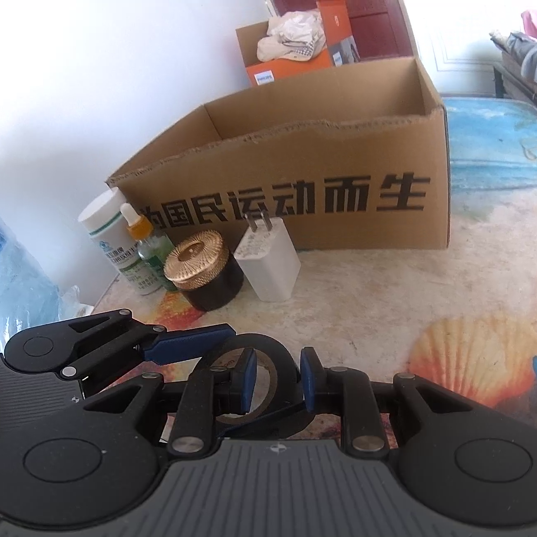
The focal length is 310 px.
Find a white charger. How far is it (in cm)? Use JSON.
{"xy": [269, 264], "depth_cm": 20.2}
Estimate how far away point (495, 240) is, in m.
0.19
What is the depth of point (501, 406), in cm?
12.2
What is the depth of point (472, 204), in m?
0.23
